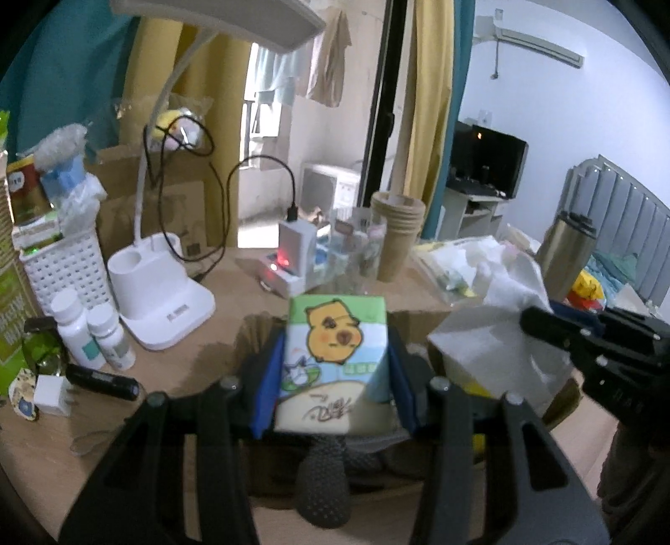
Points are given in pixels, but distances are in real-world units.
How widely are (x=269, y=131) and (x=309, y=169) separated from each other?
550mm

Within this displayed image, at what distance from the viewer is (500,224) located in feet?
5.654

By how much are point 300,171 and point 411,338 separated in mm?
2442

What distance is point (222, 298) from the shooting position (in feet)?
0.938

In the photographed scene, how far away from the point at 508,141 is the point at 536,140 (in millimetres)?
354

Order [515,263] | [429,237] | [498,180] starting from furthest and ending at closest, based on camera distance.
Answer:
[498,180], [429,237], [515,263]

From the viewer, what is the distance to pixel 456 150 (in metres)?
1.388

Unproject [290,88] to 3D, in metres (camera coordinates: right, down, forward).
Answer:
(-0.235, -1.015, 1.152)

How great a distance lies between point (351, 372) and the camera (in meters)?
0.097

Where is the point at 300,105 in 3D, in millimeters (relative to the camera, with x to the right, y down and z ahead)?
(-302, -1507, 1979)

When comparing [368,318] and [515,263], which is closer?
[368,318]

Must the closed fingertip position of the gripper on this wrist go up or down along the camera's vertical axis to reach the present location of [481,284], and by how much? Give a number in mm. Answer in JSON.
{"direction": "up", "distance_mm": 27}

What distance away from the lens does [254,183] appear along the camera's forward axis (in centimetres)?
217.8

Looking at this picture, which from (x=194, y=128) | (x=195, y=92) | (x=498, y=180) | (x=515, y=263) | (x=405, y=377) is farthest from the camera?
(x=498, y=180)

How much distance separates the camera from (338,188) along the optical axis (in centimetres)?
222.0

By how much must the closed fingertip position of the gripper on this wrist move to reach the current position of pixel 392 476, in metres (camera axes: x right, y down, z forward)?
(0.041, 0.107, 0.002)

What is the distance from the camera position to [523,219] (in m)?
1.602

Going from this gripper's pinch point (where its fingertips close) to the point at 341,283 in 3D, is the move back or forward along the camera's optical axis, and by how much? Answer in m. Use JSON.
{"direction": "forward", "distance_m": 0.165}

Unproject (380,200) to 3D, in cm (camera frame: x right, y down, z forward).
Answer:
(5.8, -8.8, 30.9)

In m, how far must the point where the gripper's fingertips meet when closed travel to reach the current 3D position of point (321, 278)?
0.188

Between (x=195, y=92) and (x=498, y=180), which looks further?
(x=498, y=180)

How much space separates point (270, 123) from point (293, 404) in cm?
245.3

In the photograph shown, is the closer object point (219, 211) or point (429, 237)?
point (219, 211)

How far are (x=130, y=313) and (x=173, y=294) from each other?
5.7 centimetres

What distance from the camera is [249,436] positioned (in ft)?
0.211

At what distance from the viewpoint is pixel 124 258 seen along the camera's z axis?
0.200m

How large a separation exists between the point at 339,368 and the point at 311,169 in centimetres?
247.5
